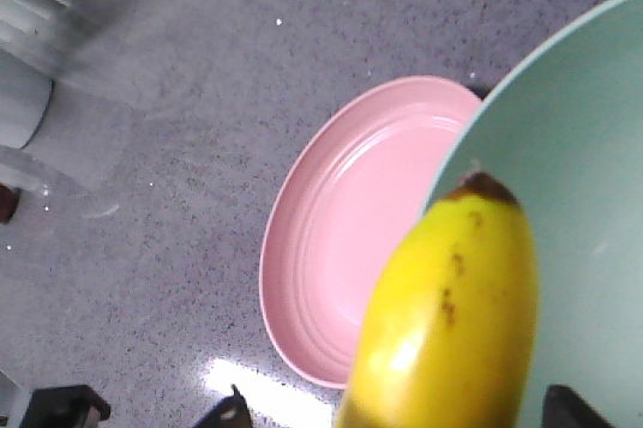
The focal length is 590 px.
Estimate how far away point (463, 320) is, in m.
0.11
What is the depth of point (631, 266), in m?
0.26
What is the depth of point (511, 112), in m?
0.23
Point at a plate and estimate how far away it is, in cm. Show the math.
Location: (355, 188)
Edge pixels: (280, 353), (413, 77)
Size in the image = √((413 - 280)² + (353 - 77)²) = 306 px
Real size ≈ 19.4 cm
Depth = focal length · real size / size in the image = 590 · 19.4 / 306 = 37.4 cm
